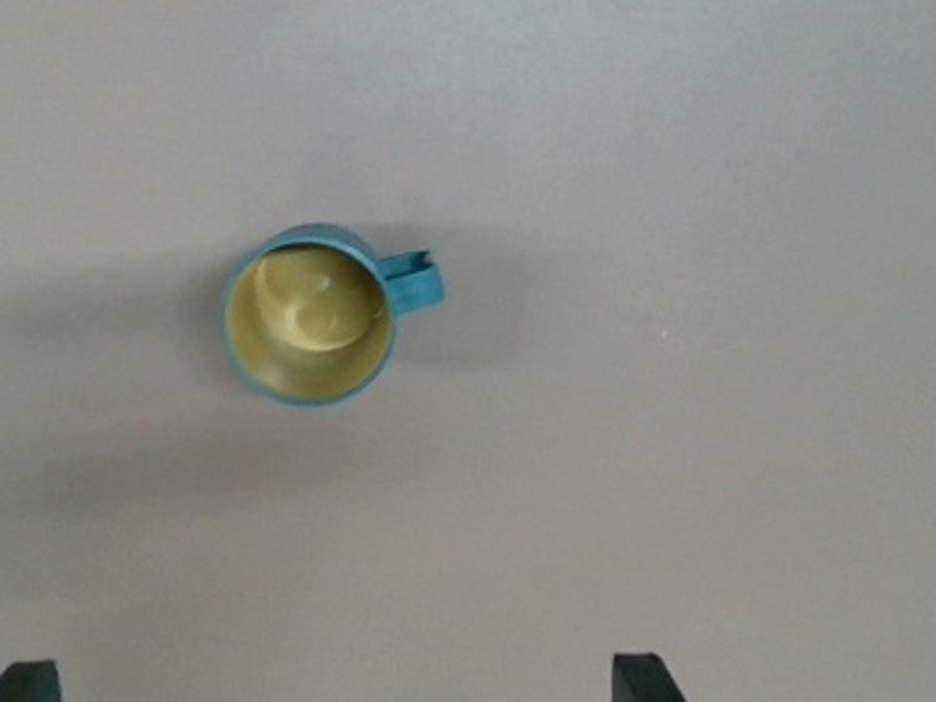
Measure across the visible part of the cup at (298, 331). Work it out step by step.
Real size ≈ 9.4 cm
Edges: (254, 385), (369, 248)
Apparent size = √((369 - 254)² + (385 - 248)²) = 179 px
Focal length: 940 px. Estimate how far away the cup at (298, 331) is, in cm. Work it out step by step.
Depth = focal length × real size / apparent size = 940 × 9.4 / 179 = 49.4 cm
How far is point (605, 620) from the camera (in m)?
0.582
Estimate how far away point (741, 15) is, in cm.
50.2
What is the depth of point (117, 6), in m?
0.496
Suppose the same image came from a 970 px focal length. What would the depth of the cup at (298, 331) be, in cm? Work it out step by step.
Depth = focal length × real size / apparent size = 970 × 9.4 / 179 = 50.9 cm
